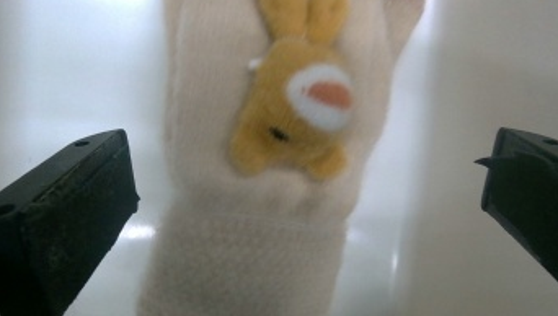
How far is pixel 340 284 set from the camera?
18.2 cm

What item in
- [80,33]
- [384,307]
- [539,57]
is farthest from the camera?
[384,307]

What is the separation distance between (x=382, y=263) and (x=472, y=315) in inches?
2.18

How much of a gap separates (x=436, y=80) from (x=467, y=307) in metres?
0.12

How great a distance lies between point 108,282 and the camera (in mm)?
152

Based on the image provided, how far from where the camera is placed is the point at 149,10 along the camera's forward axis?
14.0cm

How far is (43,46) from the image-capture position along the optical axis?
134mm

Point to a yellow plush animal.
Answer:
(297,106)

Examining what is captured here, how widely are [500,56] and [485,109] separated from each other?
0.091 ft

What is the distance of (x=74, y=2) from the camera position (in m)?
0.13

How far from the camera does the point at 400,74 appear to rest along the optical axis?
0.17 metres

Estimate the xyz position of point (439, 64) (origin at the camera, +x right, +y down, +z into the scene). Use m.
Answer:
(0.081, -0.047, 0.175)

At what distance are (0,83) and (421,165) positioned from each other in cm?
18.7

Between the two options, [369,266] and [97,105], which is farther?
[369,266]

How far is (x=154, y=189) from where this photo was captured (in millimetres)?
150

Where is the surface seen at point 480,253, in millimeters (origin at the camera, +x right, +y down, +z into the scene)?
(107, 51, 187)

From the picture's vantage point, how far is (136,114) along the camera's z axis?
0.472ft

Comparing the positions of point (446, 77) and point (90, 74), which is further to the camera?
point (446, 77)
